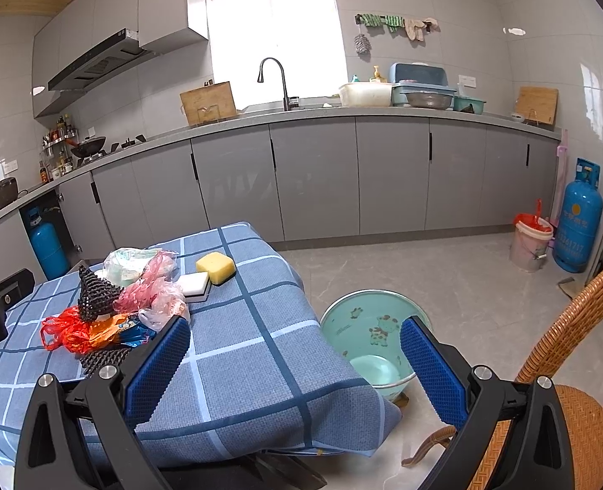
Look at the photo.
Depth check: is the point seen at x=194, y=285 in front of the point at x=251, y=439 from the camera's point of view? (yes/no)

no

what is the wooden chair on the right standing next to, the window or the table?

it's next to the table, across from the side with the bags.

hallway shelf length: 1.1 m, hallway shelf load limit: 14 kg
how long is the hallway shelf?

1.1 m

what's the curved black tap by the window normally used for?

it's used for running water into the sink.

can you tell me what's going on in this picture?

two black gripper arms with blue pads reach into a kitchen with grey cabinets, where a table with a blue checked cloth holds a pile of plastic bags and a yellow sponge-like block, and a round green bin stands on the floor.

